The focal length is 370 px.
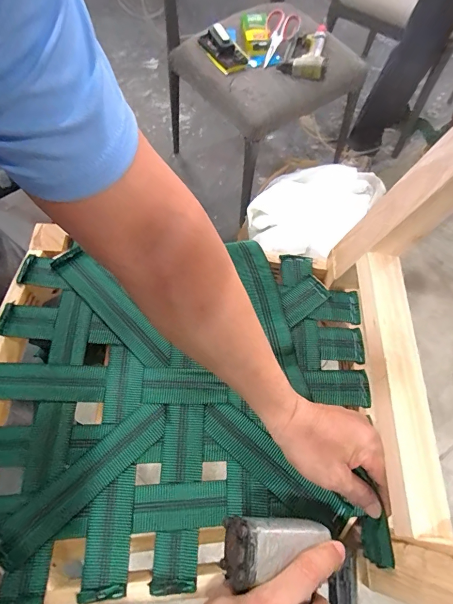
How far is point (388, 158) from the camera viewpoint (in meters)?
1.585

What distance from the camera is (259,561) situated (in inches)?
11.65

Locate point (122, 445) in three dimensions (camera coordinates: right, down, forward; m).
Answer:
(-0.120, 0.165, 0.422)

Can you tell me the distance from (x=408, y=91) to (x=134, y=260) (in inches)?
67.20

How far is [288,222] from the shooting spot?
4.131 ft

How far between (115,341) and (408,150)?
1577 mm

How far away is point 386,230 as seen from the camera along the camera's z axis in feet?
1.326

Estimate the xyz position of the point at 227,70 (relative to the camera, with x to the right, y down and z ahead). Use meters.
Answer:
(0.003, -0.678, 1.117)

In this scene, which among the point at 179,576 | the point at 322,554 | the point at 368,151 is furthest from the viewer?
the point at 368,151

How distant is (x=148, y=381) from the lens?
1.487 feet

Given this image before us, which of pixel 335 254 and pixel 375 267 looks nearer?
pixel 375 267

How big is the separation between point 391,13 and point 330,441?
145.5cm

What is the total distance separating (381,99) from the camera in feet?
5.424

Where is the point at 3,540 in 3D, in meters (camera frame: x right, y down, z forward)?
(-0.230, 0.246, 0.375)

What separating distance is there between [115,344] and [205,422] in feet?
0.493

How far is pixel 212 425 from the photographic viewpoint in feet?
1.429

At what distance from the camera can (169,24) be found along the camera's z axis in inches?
45.69

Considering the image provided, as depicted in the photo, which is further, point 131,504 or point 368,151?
point 368,151

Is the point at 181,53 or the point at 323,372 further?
the point at 181,53

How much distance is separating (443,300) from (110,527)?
130.6 cm

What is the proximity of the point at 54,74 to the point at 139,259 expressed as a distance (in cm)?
13.5

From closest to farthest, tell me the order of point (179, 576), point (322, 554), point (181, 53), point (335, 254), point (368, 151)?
point (322, 554), point (179, 576), point (335, 254), point (181, 53), point (368, 151)

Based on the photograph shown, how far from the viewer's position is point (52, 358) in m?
0.460
